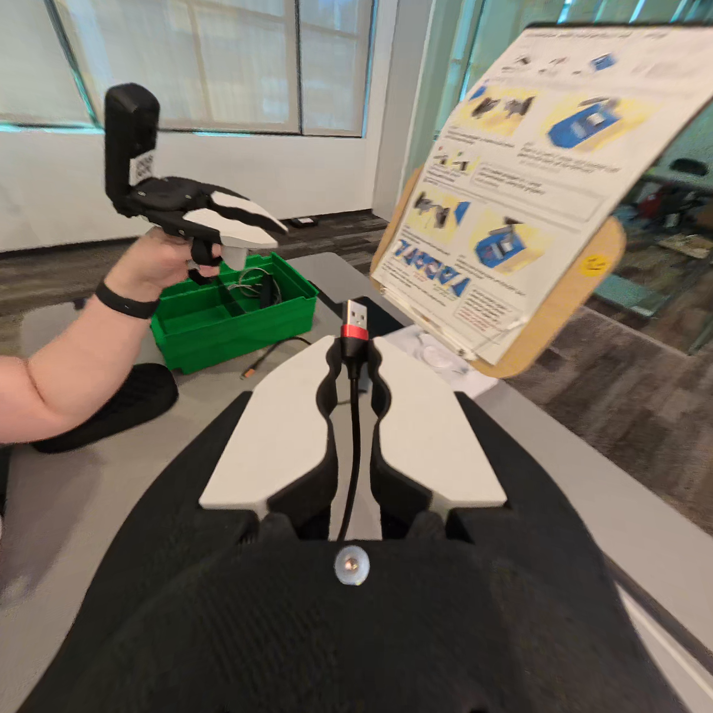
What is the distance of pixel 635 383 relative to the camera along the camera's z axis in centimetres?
176.0

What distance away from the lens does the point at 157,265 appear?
342 mm

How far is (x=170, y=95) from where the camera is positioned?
2.148 meters

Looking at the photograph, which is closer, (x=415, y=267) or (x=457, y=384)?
(x=415, y=267)

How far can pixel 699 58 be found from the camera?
31.5 centimetres

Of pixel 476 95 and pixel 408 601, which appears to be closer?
pixel 408 601

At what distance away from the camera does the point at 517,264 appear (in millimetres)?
400

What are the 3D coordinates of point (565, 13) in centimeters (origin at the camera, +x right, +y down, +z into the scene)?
(261.5, -428.1, 373.8)

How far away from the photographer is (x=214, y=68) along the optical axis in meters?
2.202

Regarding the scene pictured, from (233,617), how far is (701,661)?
0.563 metres

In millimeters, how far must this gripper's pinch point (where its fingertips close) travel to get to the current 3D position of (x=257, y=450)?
80

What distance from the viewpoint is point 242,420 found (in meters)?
0.084

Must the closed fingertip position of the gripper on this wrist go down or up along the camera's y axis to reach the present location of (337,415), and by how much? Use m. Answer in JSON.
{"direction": "down", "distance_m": 0.108}

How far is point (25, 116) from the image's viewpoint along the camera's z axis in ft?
6.017

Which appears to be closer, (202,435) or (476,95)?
(202,435)

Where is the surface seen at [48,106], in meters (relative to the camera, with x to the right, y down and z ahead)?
(-1.921, -1.560, 1.866)

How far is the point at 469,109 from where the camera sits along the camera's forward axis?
450 mm

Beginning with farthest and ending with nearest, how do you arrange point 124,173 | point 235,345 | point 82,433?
1. point 235,345
2. point 82,433
3. point 124,173

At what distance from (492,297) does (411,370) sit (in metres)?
0.377

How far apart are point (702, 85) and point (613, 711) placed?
52.4 centimetres

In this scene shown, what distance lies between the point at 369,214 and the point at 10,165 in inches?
117.50

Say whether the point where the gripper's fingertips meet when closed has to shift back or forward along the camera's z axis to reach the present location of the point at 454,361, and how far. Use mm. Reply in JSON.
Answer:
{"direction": "forward", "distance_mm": 487}

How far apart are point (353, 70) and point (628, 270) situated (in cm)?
336.5

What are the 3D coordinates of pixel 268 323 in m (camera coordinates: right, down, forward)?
(-0.169, -0.063, 0.577)

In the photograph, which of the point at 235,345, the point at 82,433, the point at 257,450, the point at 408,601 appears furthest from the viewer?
the point at 235,345

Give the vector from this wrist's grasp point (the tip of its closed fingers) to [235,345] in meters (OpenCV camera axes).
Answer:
(-0.227, -0.015, 0.419)

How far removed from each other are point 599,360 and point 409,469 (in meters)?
2.375
